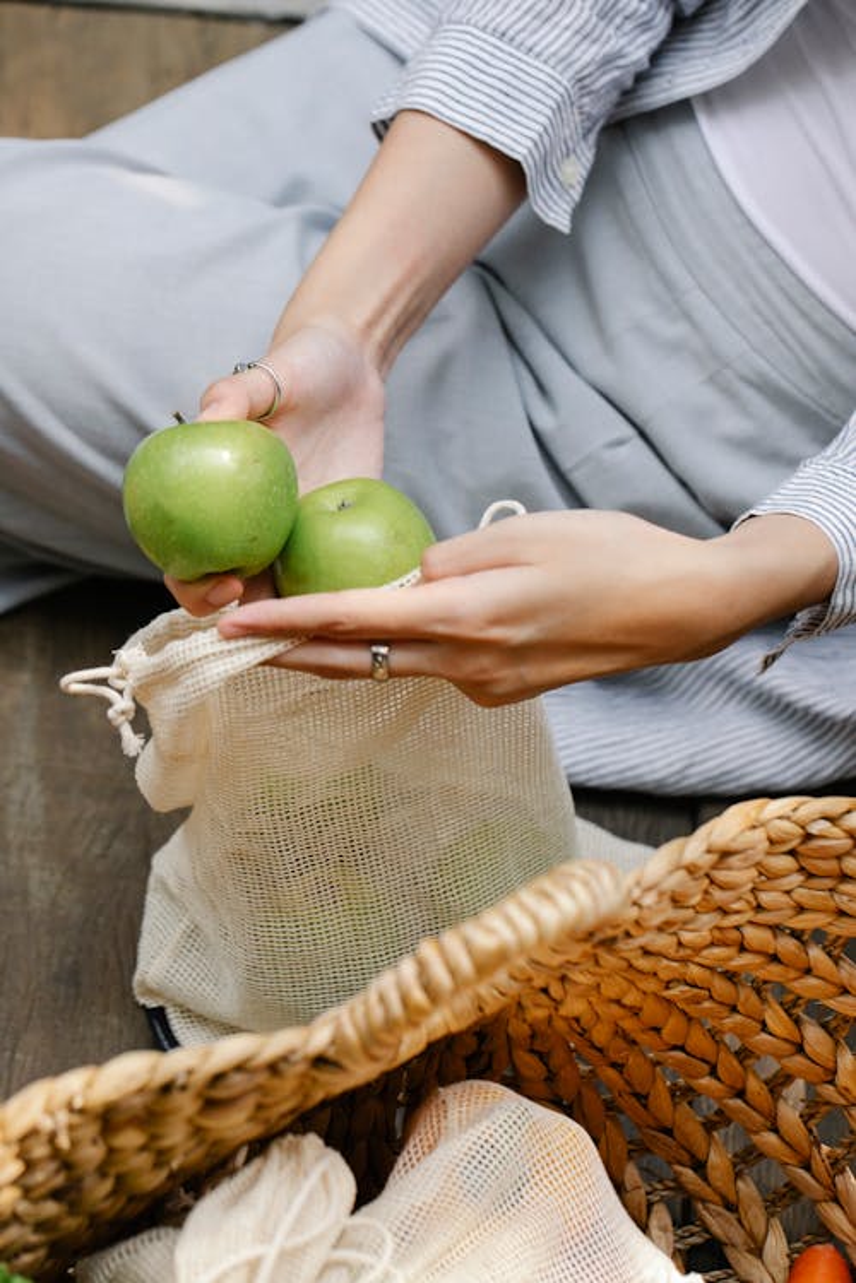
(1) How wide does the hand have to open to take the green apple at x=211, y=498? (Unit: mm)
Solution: Something like 75 mm.
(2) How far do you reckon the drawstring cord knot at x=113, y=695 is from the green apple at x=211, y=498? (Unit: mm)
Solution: Estimated: 104 mm.
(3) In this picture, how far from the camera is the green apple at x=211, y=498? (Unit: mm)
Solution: 1014 mm or so.
